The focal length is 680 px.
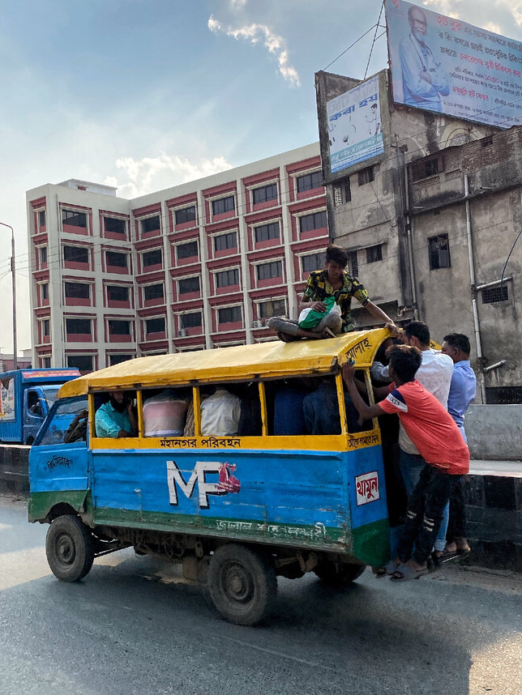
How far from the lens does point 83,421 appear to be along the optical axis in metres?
7.30

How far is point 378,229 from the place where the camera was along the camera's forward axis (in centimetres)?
3022

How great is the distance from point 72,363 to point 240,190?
663 inches

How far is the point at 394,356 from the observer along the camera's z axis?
16.8 ft

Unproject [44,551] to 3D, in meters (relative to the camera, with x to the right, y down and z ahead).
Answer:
(-2.74, 2.56, 8.72)

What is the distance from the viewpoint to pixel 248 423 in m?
5.83

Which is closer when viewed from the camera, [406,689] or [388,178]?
[406,689]

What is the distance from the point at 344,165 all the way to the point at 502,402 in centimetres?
1323

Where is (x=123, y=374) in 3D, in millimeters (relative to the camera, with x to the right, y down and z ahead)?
(-1328, 258, 6595)

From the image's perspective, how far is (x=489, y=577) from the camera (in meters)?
6.74

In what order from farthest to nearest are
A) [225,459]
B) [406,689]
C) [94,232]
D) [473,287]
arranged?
1. [94,232]
2. [473,287]
3. [225,459]
4. [406,689]

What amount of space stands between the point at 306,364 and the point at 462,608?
2611mm

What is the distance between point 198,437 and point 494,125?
104 ft

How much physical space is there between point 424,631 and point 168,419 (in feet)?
9.08

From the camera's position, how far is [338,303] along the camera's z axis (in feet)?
21.3

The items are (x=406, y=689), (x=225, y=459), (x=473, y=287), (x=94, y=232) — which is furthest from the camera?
(x=94, y=232)

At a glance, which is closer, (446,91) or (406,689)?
(406,689)

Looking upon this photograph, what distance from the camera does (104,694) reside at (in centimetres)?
443

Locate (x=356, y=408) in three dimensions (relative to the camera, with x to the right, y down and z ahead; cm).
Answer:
(70, 45, 503)

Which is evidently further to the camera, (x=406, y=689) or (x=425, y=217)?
(x=425, y=217)

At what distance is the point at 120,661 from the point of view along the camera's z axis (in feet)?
16.4

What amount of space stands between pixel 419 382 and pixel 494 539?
2625mm

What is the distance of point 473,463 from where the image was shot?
52.7 ft
